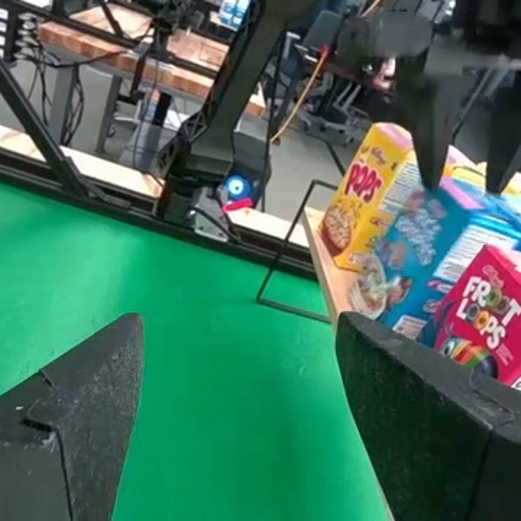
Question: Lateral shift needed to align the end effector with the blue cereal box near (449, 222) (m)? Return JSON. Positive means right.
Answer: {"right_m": 0.153}

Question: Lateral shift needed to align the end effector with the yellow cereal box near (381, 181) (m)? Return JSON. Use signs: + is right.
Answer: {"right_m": 0.143}

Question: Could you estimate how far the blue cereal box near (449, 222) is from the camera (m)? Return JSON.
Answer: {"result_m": 0.314}

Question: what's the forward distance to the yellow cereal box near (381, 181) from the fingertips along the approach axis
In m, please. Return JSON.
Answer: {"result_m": 0.315}

